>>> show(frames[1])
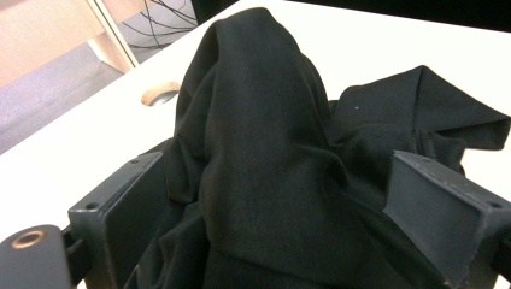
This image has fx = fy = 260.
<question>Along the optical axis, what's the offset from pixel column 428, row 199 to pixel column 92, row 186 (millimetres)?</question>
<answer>159 millimeters</answer>
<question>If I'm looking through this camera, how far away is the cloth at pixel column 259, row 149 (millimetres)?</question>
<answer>91 millimeters</answer>
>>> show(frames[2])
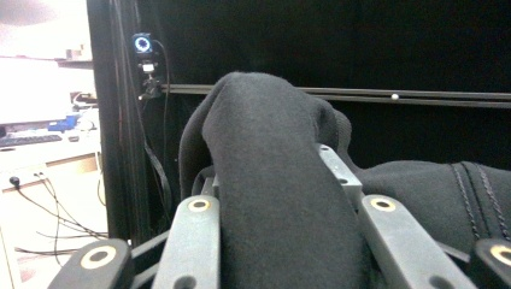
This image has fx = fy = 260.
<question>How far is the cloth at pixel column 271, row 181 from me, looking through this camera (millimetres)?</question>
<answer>76 millimeters</answer>
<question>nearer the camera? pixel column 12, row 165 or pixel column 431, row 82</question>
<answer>pixel column 431, row 82</answer>
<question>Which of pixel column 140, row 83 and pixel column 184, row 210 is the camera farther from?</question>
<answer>pixel column 140, row 83</answer>
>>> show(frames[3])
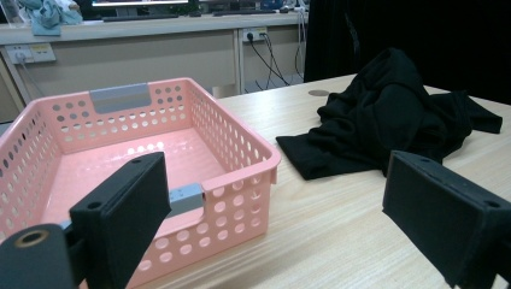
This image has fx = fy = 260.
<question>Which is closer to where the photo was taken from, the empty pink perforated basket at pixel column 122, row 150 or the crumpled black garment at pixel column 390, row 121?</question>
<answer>the crumpled black garment</answer>
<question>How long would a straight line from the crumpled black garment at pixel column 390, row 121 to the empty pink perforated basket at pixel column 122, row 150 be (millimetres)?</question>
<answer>367 millimeters</answer>
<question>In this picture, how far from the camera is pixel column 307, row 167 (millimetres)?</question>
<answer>301 millimeters</answer>
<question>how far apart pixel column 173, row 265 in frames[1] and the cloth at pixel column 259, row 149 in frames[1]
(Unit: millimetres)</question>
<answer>50 millimeters</answer>
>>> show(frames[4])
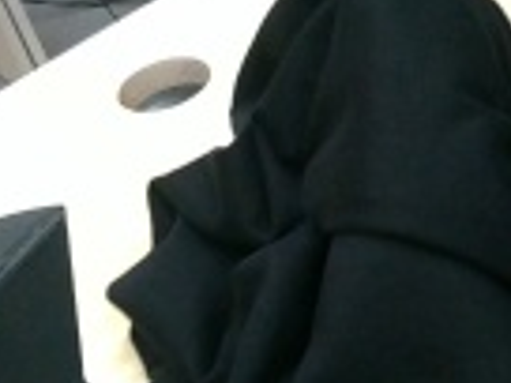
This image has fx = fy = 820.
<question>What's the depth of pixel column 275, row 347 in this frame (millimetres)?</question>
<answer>195 millimeters</answer>
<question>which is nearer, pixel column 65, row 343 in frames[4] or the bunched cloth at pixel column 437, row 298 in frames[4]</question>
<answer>pixel column 65, row 343 in frames[4]</answer>
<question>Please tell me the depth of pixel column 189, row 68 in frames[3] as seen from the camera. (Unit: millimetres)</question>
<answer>1647 millimeters</answer>
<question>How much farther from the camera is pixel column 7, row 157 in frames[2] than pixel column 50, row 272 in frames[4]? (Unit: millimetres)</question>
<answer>1137 millimeters</answer>
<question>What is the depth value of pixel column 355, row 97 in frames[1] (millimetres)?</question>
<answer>197 millimeters</answer>
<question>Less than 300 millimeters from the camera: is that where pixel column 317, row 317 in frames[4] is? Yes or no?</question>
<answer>yes</answer>
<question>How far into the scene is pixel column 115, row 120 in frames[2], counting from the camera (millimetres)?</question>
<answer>1257 millimeters</answer>
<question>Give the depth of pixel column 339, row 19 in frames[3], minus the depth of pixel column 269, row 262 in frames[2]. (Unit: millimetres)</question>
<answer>1417 millimeters</answer>
